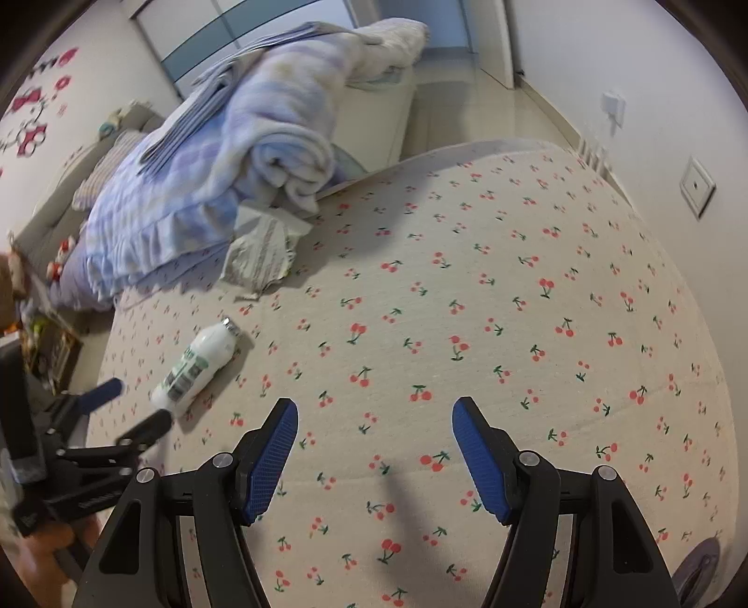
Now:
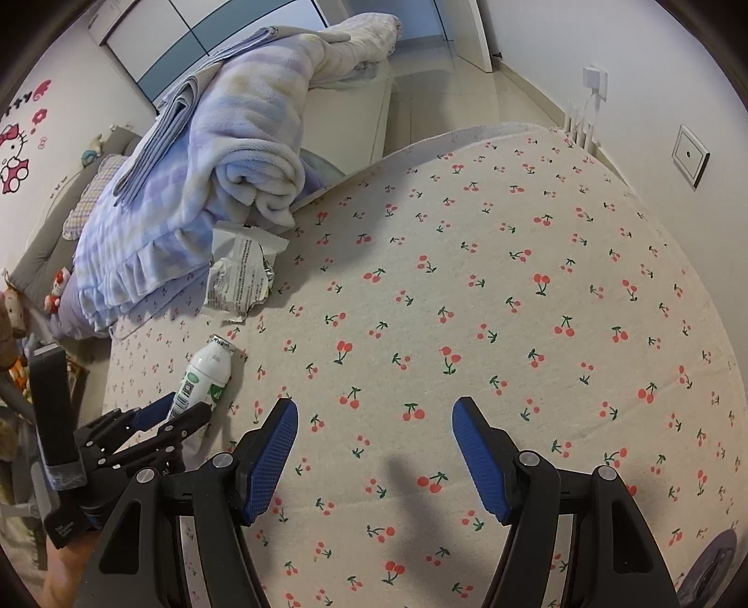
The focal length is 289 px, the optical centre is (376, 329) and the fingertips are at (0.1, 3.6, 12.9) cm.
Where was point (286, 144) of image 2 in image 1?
[321, 134]
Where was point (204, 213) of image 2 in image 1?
[232, 190]
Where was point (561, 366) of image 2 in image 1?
[560, 362]
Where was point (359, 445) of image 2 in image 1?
[366, 422]
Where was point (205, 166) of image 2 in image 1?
[243, 144]
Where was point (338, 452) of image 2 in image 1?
[344, 428]
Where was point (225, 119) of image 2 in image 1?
[267, 102]
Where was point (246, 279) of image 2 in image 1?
[266, 257]
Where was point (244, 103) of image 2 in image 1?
[287, 89]
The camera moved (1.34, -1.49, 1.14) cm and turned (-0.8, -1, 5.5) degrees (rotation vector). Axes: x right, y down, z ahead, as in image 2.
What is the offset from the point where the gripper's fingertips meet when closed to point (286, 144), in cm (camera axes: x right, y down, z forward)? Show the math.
Same point in image 1: (321, 134)
Lens distortion: too large to triangulate
Depth by eye ≈ 18.8 cm
Right of the camera ≈ -7.2 cm
Down from the camera ≈ -14.7 cm
Offset = (right, down, depth) - fingertips = (-7.2, -14.7, 18.8) - (0.1, 3.6, 12.9) = (-7.3, -18.3, 5.9) cm
Between the fingers? no
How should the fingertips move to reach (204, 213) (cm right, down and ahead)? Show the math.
Same point in image 1: (232, 190)
Lens distortion: too large to triangulate
Depth by eye ≈ 22.7 cm
Right of the camera ≈ -16.6 cm
Down from the camera ≈ -11.2 cm
Offset = (right, down, depth) - fingertips = (-16.6, -11.2, 22.7) - (0.1, 3.6, 12.9) = (-16.7, -14.8, 9.8) cm
Between the fingers? no
